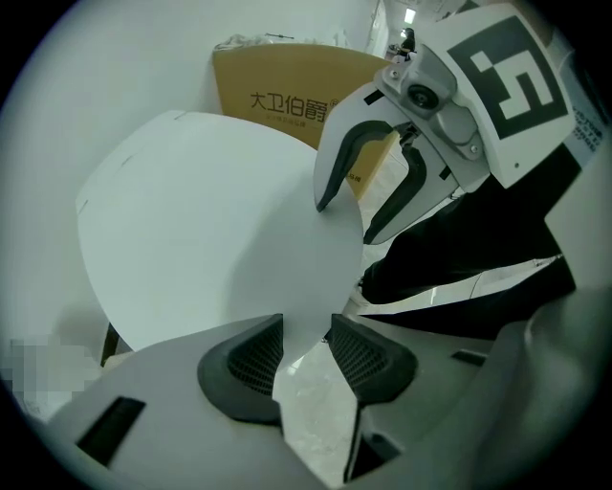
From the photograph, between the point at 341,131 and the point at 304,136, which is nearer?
the point at 341,131

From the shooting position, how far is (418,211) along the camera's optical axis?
9.5 centimetres

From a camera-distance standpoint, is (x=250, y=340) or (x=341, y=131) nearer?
(x=250, y=340)

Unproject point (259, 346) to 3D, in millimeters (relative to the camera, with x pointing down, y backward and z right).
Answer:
(52, -63, -24)

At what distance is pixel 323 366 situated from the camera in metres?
0.50

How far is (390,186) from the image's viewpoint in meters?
0.92

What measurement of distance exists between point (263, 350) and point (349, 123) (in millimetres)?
155

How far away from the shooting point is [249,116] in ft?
1.70

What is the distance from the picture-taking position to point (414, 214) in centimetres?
9.9

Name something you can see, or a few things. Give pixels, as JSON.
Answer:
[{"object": "lid", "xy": [210, 221]}, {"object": "brown printed carton", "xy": [286, 86]}]

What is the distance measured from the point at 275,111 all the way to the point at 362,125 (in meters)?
0.62

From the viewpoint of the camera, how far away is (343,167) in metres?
0.11

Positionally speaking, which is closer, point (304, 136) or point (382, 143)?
point (382, 143)

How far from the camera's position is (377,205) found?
2.700 ft

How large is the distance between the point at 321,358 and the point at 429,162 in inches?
27.47

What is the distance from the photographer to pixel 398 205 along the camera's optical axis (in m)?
0.10

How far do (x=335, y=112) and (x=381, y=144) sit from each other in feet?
1.67

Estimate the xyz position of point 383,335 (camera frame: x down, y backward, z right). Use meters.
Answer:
(0.043, -0.057, 0.036)
